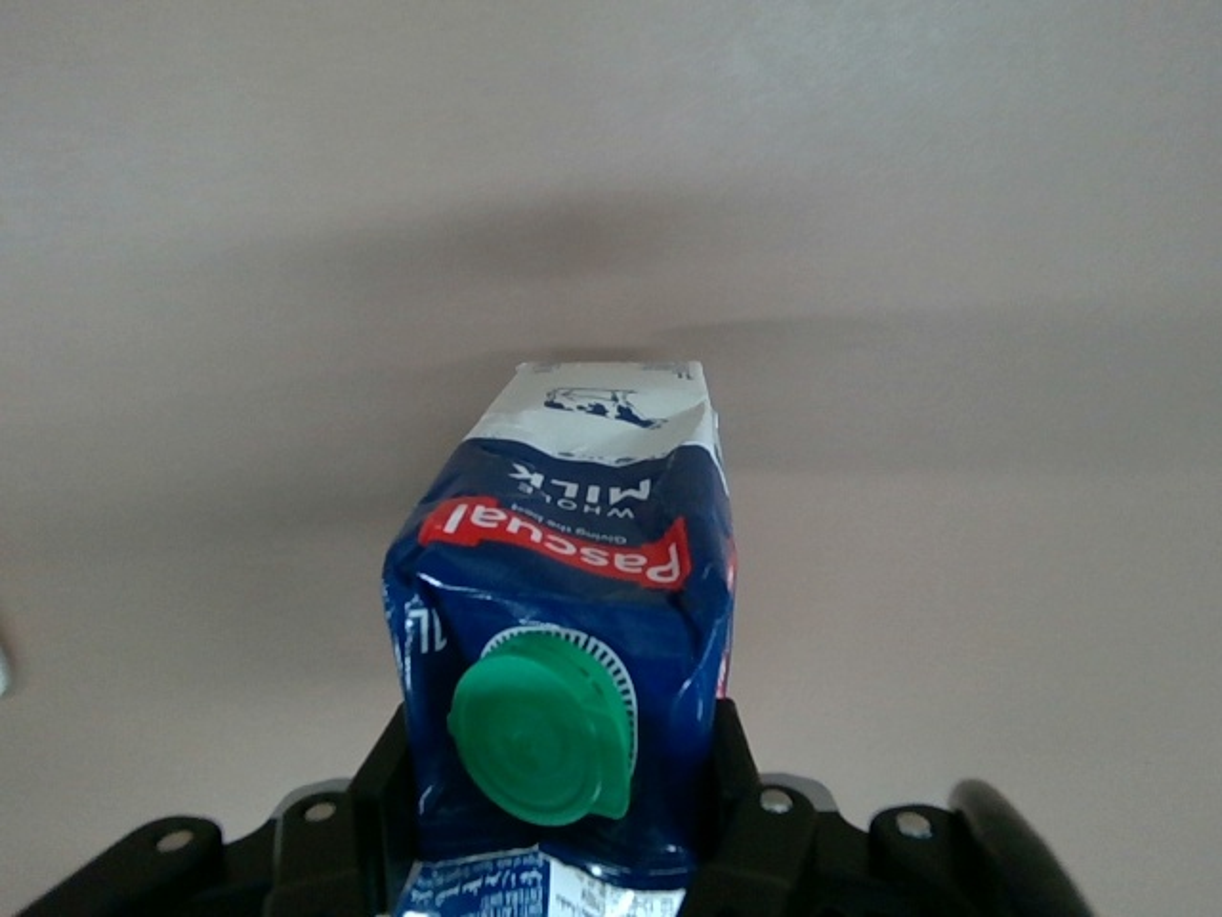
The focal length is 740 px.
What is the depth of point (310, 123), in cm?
33.7
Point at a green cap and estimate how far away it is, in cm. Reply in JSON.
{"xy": [541, 730], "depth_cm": 12.2}
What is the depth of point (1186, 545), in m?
0.380
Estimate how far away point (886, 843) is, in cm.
10.2
